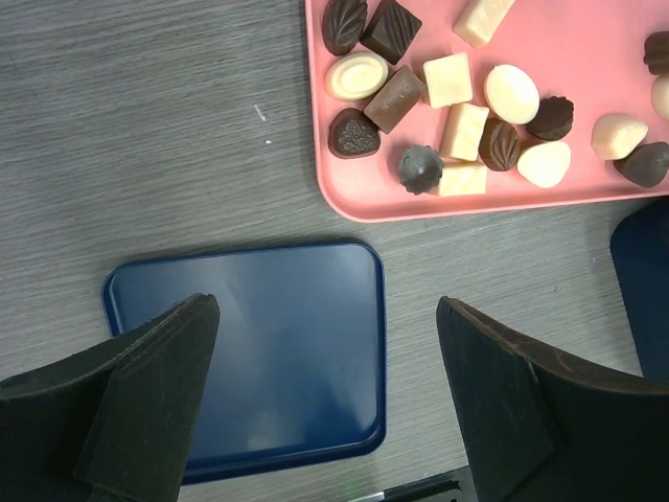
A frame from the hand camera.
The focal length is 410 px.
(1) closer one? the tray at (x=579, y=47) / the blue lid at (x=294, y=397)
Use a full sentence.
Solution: Between the tray at (x=579, y=47) and the blue lid at (x=294, y=397), the one more in the foreground is the tray.
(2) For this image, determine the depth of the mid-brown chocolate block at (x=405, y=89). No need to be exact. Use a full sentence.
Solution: The depth of the mid-brown chocolate block at (x=405, y=89) is 9 inches.
